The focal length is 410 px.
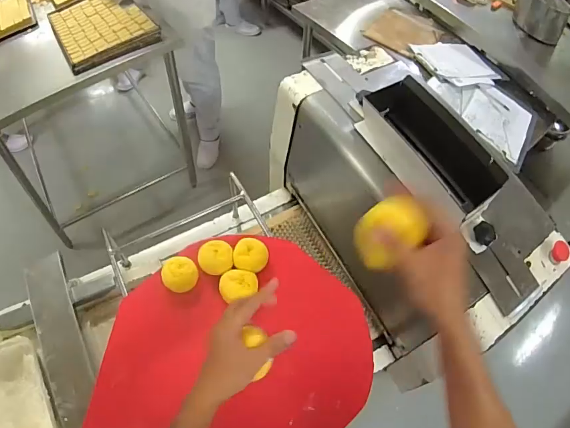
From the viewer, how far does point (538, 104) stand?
1217mm

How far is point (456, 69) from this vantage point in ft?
4.03

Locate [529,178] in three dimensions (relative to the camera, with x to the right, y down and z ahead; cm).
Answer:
(132.1, -15.6, 189.8)

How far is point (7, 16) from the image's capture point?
122.8 cm

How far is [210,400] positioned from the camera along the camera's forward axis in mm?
427

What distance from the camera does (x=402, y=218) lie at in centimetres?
40.9

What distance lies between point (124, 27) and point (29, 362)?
3.376 ft

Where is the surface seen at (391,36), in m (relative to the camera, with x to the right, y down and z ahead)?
(0.401, -0.600, 1.319)

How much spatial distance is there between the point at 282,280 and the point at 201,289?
0.429 feet

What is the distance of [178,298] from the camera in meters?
0.64

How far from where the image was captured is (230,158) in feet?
7.06

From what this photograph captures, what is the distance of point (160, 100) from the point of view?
188.5cm

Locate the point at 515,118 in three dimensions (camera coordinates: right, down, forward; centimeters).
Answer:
(74.7, -27.4, 113.1)

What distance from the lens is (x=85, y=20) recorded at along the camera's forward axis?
117.7 centimetres
